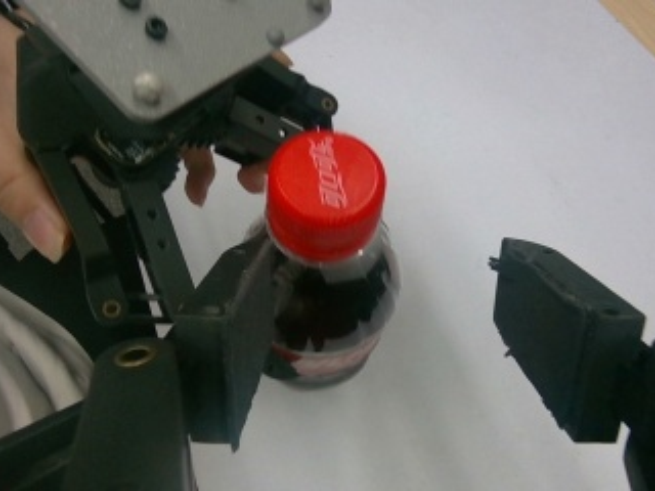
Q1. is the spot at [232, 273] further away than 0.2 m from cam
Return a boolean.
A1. false

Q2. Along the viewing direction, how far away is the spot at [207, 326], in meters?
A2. 0.068 m

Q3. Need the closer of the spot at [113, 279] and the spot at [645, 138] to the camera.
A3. the spot at [113, 279]

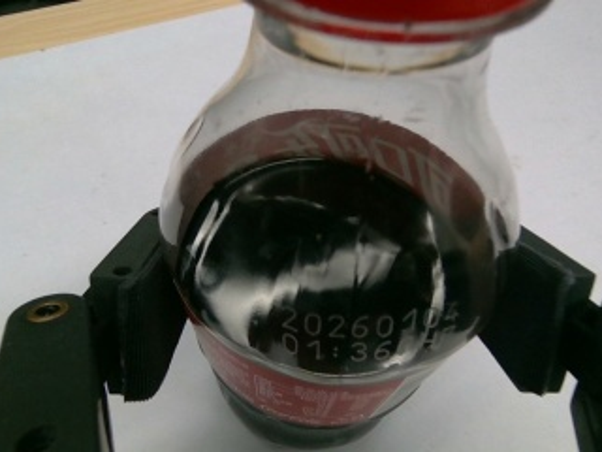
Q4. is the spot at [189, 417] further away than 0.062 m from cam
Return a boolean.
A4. true

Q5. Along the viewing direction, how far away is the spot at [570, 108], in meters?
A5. 0.257 m

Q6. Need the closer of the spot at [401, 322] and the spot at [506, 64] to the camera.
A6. the spot at [401, 322]

